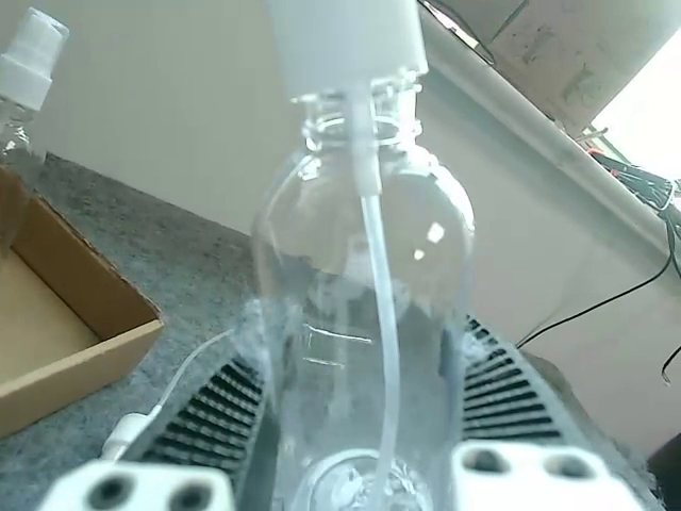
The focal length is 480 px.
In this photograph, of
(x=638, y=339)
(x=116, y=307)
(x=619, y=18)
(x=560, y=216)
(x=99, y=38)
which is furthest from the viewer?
(x=638, y=339)

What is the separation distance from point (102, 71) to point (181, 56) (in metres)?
0.062

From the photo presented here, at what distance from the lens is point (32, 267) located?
29.5cm

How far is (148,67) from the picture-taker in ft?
1.274

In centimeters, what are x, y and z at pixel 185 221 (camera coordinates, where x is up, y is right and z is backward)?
(3.0, -14.9, -46.2)

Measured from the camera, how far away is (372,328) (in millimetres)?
100

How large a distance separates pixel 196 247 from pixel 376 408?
361mm

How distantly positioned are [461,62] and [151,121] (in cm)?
27.2

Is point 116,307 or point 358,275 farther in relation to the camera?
point 116,307

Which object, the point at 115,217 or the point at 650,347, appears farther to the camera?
the point at 650,347

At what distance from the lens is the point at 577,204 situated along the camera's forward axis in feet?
1.874

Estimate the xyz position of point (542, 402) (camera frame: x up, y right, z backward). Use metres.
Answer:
(-0.028, 0.038, -0.091)

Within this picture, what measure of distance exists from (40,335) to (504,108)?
0.417 metres

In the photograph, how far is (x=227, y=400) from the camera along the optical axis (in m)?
0.096

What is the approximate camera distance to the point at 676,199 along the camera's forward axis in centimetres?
61.8

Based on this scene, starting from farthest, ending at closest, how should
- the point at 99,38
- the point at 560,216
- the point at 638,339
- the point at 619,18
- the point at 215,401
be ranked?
the point at 638,339 → the point at 560,216 → the point at 619,18 → the point at 99,38 → the point at 215,401

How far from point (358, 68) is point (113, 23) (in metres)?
0.363

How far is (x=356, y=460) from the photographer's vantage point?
0.354ft

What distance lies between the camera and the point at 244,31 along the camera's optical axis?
1.280ft

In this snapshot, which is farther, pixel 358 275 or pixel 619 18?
pixel 619 18

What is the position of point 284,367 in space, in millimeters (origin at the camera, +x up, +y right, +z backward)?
(-25, -12, -104)

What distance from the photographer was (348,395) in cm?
10.4

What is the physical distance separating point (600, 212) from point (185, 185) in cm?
47.7
